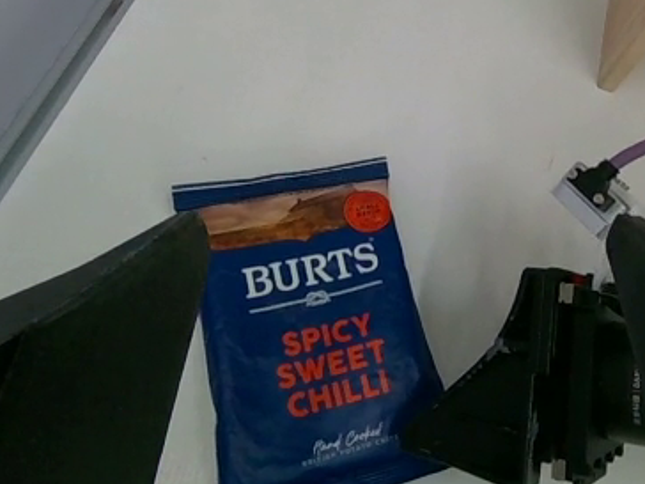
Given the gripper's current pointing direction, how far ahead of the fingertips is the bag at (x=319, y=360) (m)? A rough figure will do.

0.08 m forward.

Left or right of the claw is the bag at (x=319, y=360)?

Left for the bag at (x=319, y=360).

